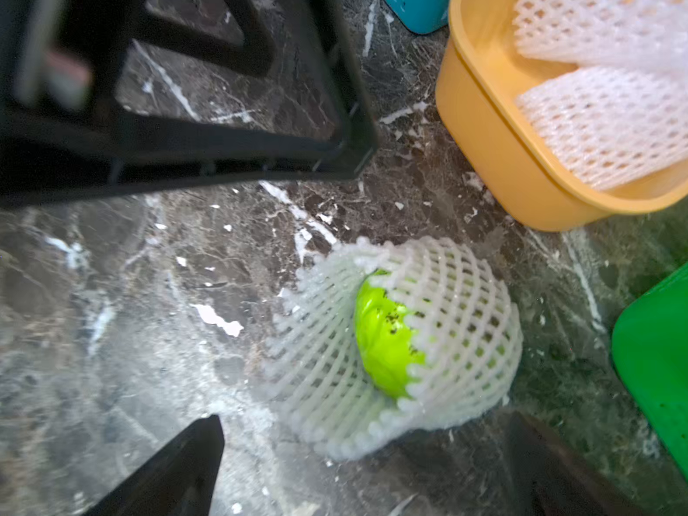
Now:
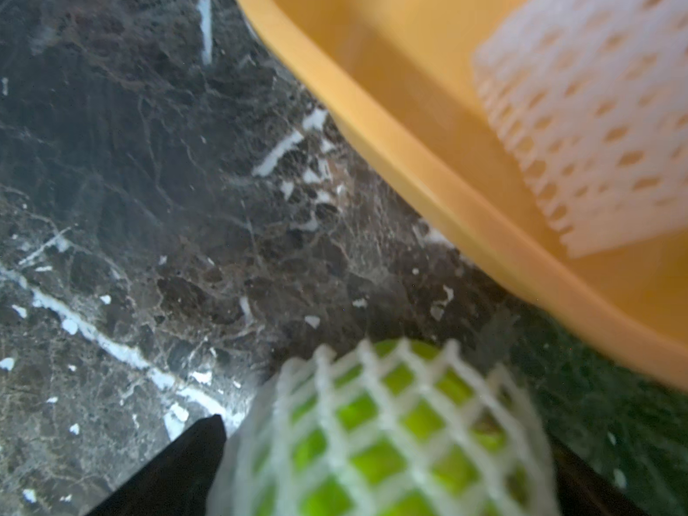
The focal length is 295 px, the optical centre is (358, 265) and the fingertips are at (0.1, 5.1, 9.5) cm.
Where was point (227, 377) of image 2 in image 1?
[341, 222]
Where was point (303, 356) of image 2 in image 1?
[390, 222]
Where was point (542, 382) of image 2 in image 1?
[513, 265]
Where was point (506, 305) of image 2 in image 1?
[502, 225]
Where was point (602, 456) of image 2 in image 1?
[536, 308]
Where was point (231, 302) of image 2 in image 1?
[352, 182]
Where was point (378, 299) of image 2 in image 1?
[438, 204]
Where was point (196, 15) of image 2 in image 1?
[363, 30]
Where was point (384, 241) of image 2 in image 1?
[446, 177]
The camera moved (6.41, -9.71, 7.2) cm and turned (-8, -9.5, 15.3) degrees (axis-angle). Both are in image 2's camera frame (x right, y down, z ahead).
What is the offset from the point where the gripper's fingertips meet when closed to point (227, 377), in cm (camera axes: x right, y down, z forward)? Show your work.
In image 1: (341, 222)
Lens distortion: small
Corrected for the turn = (341, 222) rotated by (8, 9.5, -15.3) degrees = (373, 179)
Parallax in y = 179 − 377 = -198 px
Pixels from centre = 179 − 265 = -86 px
Depth = (focal length × move down − pixels from centre × move ahead) ÷ parallax = (295 × (-9.71) − (-86) × 7.2) ÷ (-198) = (-2864.45 − (-619.2)) ÷ (-198) = -2245.25 ÷ (-198) = 11.3 cm
Right of the camera ≈ -5.0 cm
Down from the camera ≈ 4.0 cm
Offset = (right, down, depth) − fingertips = (-5.0, 4.0, 11.3) − (0.1, 5.1, 9.5) = (-5.1, -1.1, 1.8) cm
Between the fingers? no
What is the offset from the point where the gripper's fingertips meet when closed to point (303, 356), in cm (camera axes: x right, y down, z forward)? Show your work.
In image 1: (390, 222)
Lens distortion: small
Corrected for the turn = (390, 222) rotated by (8, 9.5, -15.3) degrees = (423, 163)
Parallax in y = 163 − 356 = -193 px
Pixels from centre = 163 − 265 = -102 px
Depth = (focal length × move down − pixels from centre × move ahead) ÷ parallax = (295 × (-9.71) − (-102) × 7.2) ÷ (-193) = (-2864.45 − (-734.4)) ÷ (-193) = -2130.05 ÷ (-193) = 11.0 cm
Right of the camera ≈ -2.1 cm
Down from the camera ≈ 3.2 cm
Offset = (right, down, depth) − fingertips = (-2.1, 3.2, 11.0) − (0.1, 5.1, 9.5) = (-2.2, -1.9, 1.5) cm
Between the fingers? no
